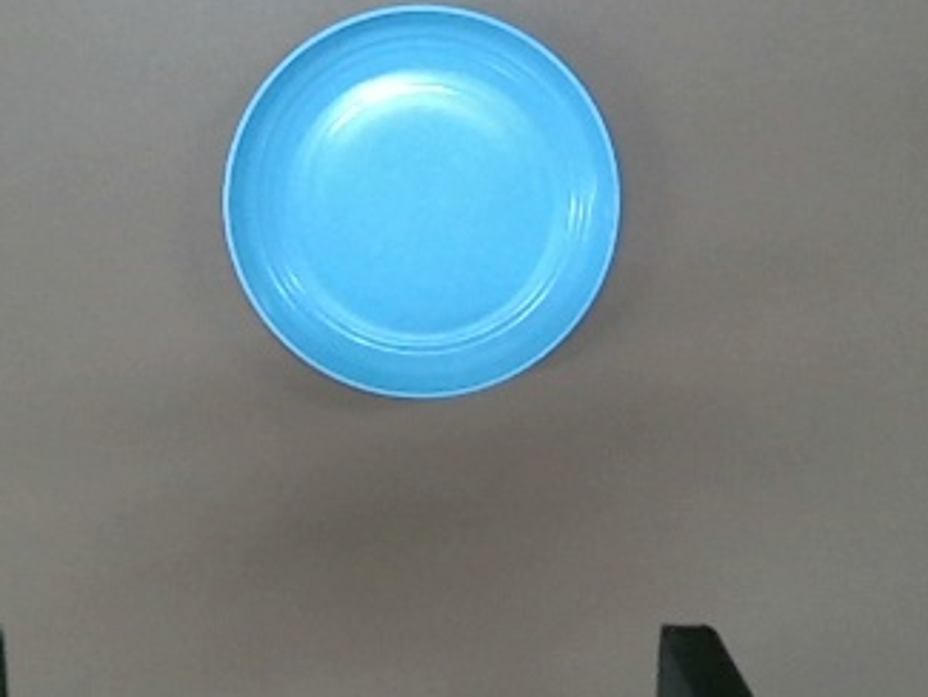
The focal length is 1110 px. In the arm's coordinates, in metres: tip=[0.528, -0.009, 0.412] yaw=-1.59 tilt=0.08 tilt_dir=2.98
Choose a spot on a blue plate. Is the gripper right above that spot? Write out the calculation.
Blue plate: at (418, 169)
Where the gripper would land: (394, 223)
Gap right in the image: about 0.012 m
Gap up in the image: about 0.027 m
Image right, in the arm's axes = (cos(yaw), sin(yaw)) = (cos(-1.59), sin(-1.59)) = (-0.019, -1.000)
Image up, in the arm's axes = (-sin(yaw), cos(yaw)) = (1.000, -0.019)
Move = gap right * image right + gap up * image up = 0.012 * (-0.019, -1.000) + 0.027 * (1.000, -0.019) = (0.027, -0.013) m
Goal = tip + move = (0.528, -0.009) + (0.027, -0.013) = (0.555, -0.022) m
Length of the move = sqrt(0.027^2 + (-0.013)^2) = 0.030 m
Lined up (within 0.02 m)? 0.030 >= 0.02, so no
